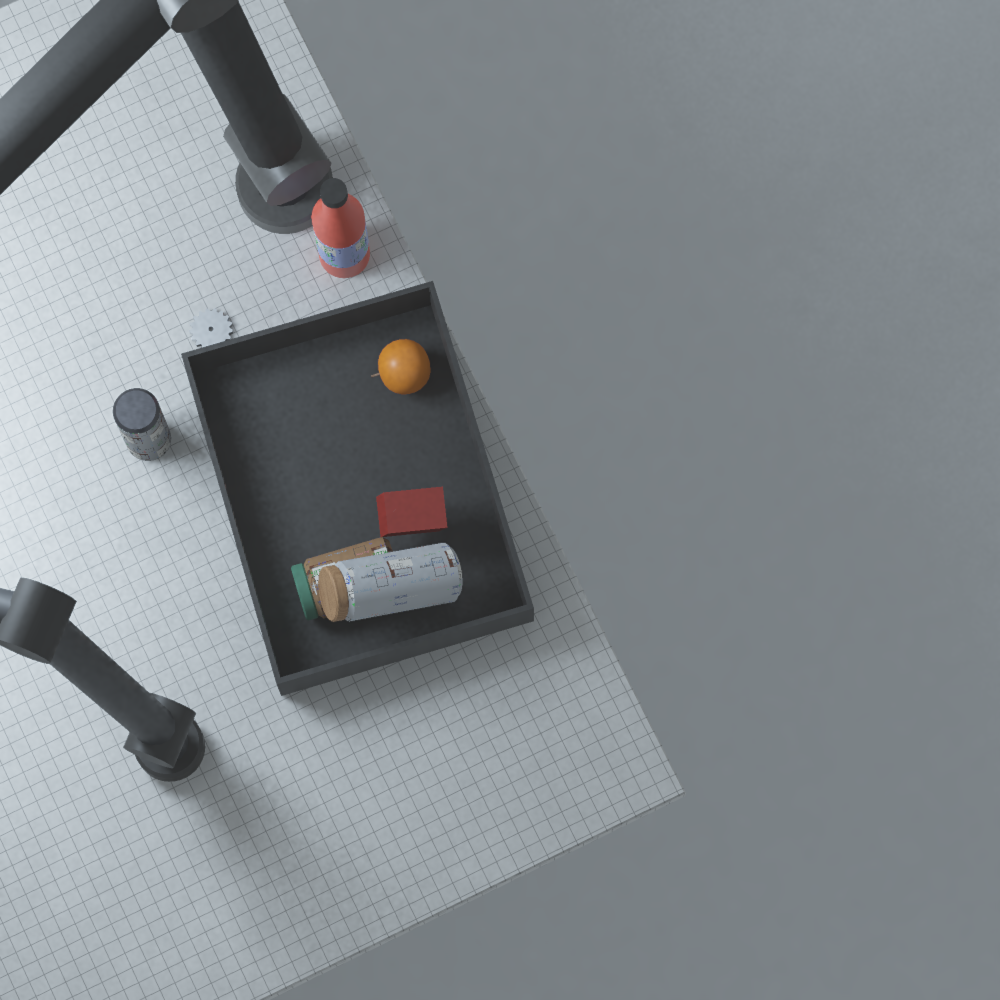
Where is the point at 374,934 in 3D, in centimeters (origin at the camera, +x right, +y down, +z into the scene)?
(-14.0, 48.6, 380.3)

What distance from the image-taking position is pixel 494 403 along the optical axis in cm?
474.0

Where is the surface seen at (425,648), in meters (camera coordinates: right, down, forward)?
(-0.084, 0.168, 3.848)

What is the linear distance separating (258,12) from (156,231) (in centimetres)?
29.7

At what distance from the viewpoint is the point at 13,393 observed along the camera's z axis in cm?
395.0

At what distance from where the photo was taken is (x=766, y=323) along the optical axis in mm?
4764

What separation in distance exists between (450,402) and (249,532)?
27.7cm

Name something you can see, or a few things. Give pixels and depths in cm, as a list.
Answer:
- can [142,424]: 380.2 cm
- jar [390,582]: 375.5 cm

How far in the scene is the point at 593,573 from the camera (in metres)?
4.683

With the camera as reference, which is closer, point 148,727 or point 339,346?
point 148,727

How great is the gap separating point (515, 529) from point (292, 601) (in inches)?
10.57

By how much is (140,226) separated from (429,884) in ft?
2.777

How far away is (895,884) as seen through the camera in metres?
4.581

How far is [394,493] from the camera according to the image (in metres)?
3.806

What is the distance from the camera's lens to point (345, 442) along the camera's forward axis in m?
3.931

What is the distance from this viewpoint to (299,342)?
3.956 meters

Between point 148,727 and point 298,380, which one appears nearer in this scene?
point 148,727
